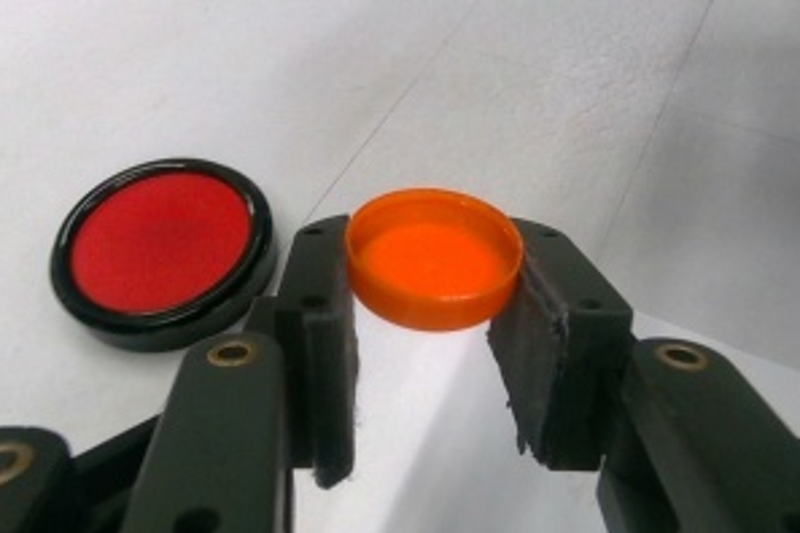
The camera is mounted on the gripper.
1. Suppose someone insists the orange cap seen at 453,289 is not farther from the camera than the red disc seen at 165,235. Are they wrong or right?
right
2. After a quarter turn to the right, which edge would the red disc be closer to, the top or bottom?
top
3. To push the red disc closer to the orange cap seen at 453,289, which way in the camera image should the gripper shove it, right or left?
right
